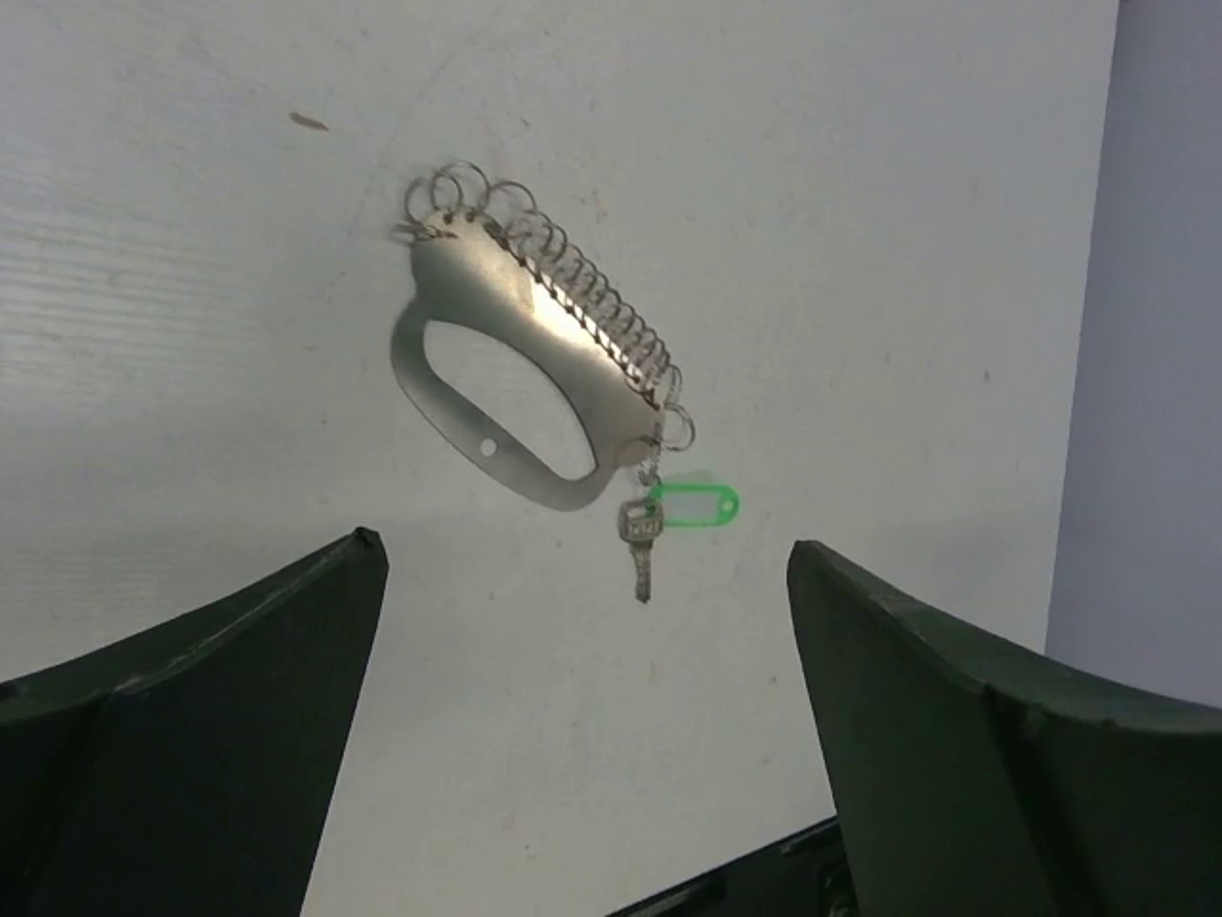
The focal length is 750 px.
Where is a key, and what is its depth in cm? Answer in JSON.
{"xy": [642, 520], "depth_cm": 37.1}
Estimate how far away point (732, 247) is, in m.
0.395
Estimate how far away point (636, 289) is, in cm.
35.7
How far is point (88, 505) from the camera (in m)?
0.229
